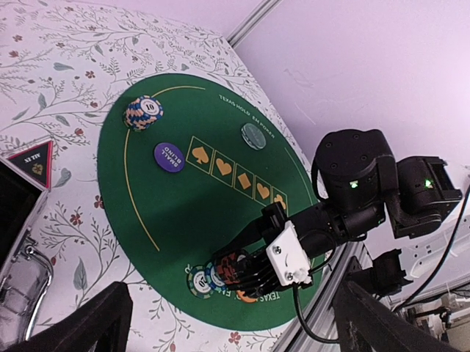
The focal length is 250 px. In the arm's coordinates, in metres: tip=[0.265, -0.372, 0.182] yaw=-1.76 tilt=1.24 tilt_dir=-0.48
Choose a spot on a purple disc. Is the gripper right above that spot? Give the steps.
Purple disc: at (169, 157)
Going straight down, the gripper lands at: (115, 313)
Offset right in the image: about 0.024 m
Offset up in the image: about 0.209 m
Image right, in the arm's axes = (cos(yaw), sin(yaw)) = (cos(-1.76), sin(-1.76)) = (-0.188, -0.982)
Image up, in the arm's axes = (-sin(yaw), cos(yaw)) = (0.982, -0.188)
Move = offset right * image right + offset up * image up = 0.024 * (-0.188, -0.982) + 0.209 * (0.982, -0.188) = (0.201, -0.063) m
Goal = tip + move = (0.265, -0.372) + (0.201, -0.063) = (0.466, -0.435) m
Length of the move = sqrt(0.201^2 + (-0.063)^2) = 0.211 m
Lined up (within 0.02 m)? 0.211 >= 0.02, so no
